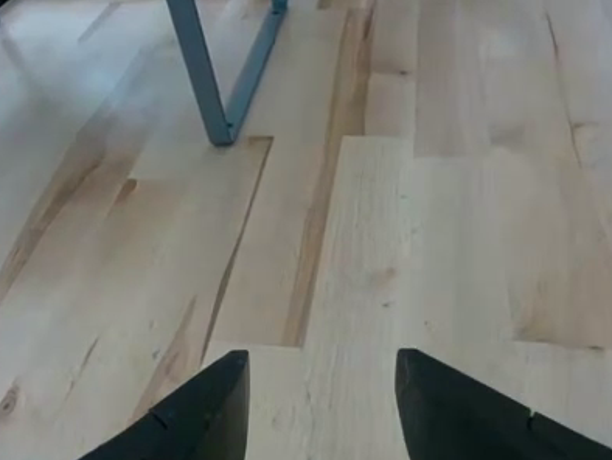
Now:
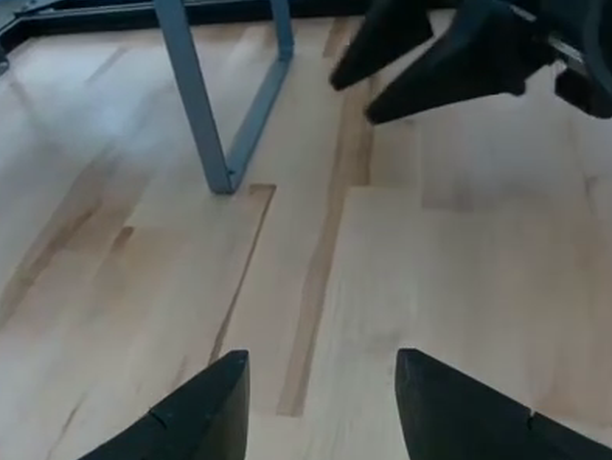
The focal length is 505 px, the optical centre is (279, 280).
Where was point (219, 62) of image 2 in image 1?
[214, 15]
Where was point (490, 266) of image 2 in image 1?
[478, 208]
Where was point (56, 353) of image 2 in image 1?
[70, 297]
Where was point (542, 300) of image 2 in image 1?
[527, 238]
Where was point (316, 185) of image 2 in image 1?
[312, 135]
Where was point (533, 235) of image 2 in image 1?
[520, 179]
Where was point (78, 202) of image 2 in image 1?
[81, 157]
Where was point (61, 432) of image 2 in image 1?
[80, 367]
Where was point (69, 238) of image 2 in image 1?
[74, 191]
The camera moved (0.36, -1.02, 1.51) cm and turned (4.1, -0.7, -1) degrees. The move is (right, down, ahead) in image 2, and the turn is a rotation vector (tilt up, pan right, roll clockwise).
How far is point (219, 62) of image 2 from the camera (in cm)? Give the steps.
In image 1: (214, 15)
Lens distortion: small
With the camera's turn undone = (214, 15) rotated by (-4.1, 0.7, 1) degrees = (227, 59)
Disparity in x = 227 − 219 = 8 px, too small to triangulate
Estimated depth ≈ 45.8 cm
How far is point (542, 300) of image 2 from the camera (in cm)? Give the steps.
In image 1: (527, 238)
Lens distortion: small
With the camera's turn undone = (527, 238) rotated by (-4.1, 0.7, 1) degrees = (534, 278)
Disparity in y = 278 − 300 = -22 px
Pixels from centre = 278 − 280 = -2 px
Depth = (focal length × move down − pixels from centre × move ahead) / disparity = (505 × (-1.02) − (-2) × 1.51) / (-22) = (-515.1 − (-3.02)) / (-22) = -512.08 / (-22) = 23.3 cm
